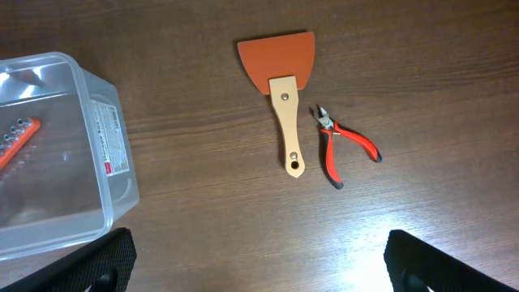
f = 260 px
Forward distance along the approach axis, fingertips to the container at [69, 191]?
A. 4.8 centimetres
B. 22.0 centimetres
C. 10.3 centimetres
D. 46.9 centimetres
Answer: B
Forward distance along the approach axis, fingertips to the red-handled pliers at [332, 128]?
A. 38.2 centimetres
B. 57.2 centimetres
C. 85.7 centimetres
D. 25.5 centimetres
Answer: D
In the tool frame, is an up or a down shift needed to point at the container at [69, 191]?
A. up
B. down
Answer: B
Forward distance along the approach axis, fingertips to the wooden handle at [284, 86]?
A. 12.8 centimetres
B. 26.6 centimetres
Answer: B
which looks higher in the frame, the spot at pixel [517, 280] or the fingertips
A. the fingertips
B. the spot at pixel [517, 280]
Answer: A
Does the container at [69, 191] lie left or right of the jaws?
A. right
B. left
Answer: B
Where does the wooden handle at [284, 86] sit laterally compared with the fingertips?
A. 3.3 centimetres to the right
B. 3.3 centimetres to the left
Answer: A
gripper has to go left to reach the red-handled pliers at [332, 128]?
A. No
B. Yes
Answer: A
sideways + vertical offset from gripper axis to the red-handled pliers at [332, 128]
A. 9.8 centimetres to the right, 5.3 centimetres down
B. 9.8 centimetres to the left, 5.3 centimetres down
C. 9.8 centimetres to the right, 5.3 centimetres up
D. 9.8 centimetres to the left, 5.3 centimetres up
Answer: A
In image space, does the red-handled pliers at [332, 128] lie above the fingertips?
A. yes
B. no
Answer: A
